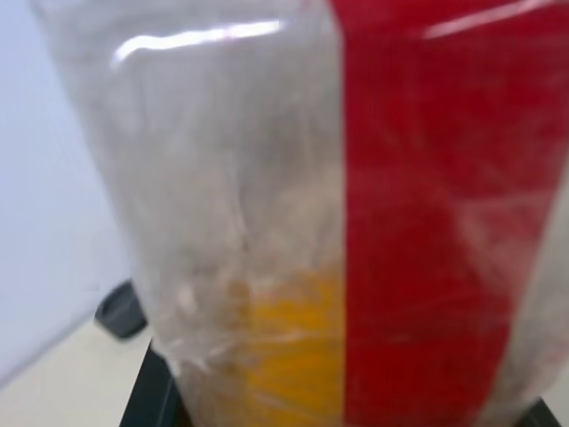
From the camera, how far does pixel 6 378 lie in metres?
0.434

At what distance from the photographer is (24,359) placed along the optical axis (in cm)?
43.7

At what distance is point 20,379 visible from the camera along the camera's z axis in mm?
441

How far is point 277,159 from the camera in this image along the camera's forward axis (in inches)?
7.61

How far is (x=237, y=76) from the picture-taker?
0.640 ft

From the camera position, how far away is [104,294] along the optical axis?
46.2cm

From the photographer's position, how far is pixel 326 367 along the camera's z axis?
59 millimetres

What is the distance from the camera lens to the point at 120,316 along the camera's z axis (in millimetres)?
374

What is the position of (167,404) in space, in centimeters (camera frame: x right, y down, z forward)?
(-1.8, 2.9, 5.5)

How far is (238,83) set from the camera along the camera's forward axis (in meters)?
0.196
